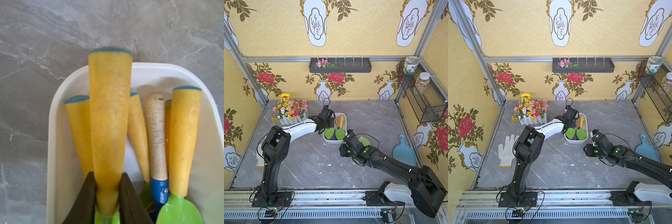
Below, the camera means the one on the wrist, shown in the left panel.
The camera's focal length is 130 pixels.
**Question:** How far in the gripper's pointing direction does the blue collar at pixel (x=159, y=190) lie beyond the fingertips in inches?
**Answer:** 0.8 inches.

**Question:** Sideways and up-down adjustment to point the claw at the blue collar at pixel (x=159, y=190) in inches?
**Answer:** Right by 2.3 inches; down by 1.8 inches.

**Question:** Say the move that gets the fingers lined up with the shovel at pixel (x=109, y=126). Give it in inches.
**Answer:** Right by 0.1 inches; up by 1.9 inches.

